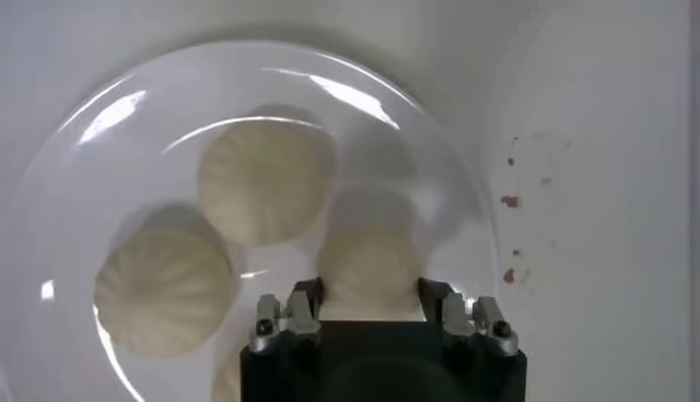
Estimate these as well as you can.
Question: I'd like the distance from the camera to the point at 166,287. In cm, please. No need to be exact. Just the number.
Answer: 21

Question: Need depth of the plate at 89,164 from the camera. In cm, please. No need to be exact. Just the number.
Answer: 22

Question: What's farther from the viewpoint: the point at 555,196 or the point at 140,236?
Answer: point at 555,196

Question: please estimate depth for the point at 175,307
In cm, please. No need to be exact. Just the number.
Answer: 21

